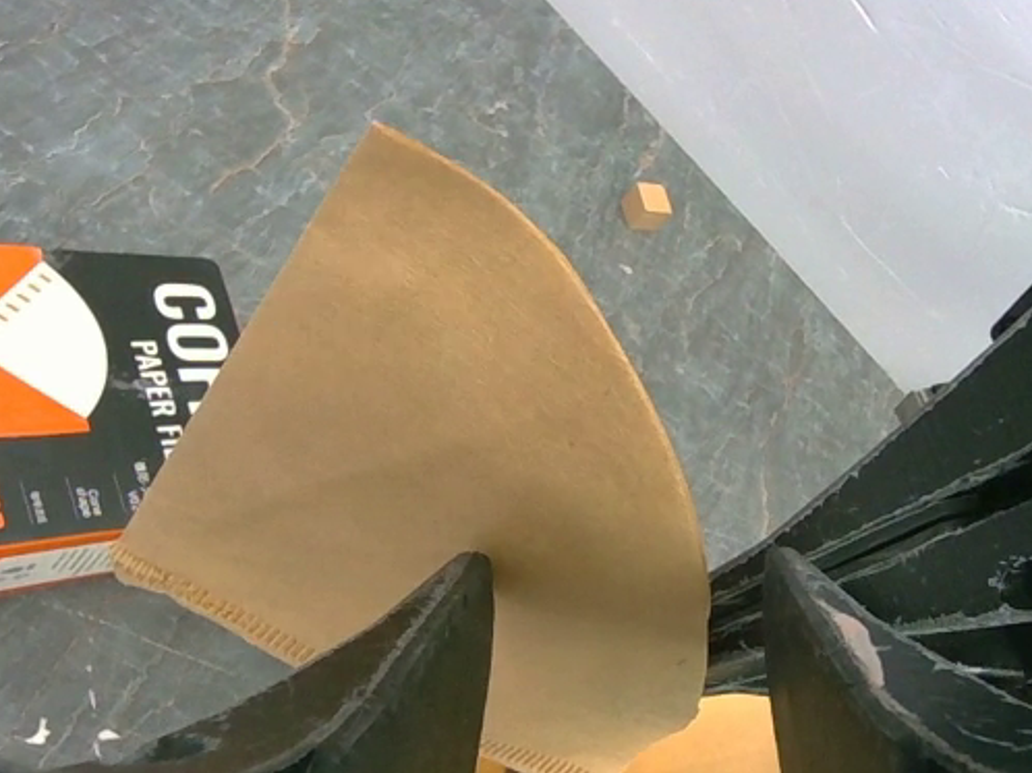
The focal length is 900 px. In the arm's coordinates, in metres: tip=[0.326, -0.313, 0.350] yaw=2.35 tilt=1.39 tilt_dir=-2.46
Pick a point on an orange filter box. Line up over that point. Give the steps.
Orange filter box: pixel (38, 355)
Going straight down, the gripper lands at: (624, 568)
Gap right in the image ~ -0.129 m
Gap up in the image ~ 0.151 m
Image right, in the arm's axes = (cos(yaw), sin(yaw)) = (cos(2.35), sin(2.35)) = (-0.703, 0.711)
Image up, in the arm's axes = (-sin(yaw), cos(yaw)) = (-0.711, -0.703)
Move = gap right * image right + gap up * image up = -0.129 * (-0.703, 0.711) + 0.151 * (-0.711, -0.703) = (-0.017, -0.198) m
Goal = tip + move = (0.326, -0.313) + (-0.017, -0.198) = (0.309, -0.511) m
Distance to move = sqrt((-0.017)**2 + (-0.198)**2) = 0.199 m
Already lined up (within 0.02 m)? 0.199 >= 0.02, so no
